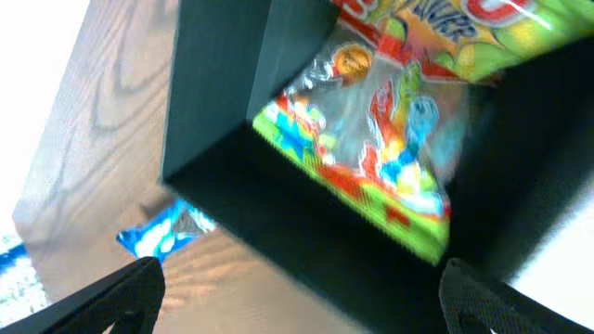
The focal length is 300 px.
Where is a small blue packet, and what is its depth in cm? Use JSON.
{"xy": [155, 239], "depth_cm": 29.9}
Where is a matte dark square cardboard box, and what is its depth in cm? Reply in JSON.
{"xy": [248, 42], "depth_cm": 22.0}
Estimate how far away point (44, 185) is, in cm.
53.3
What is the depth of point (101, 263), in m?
0.472
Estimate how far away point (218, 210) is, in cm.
19.2
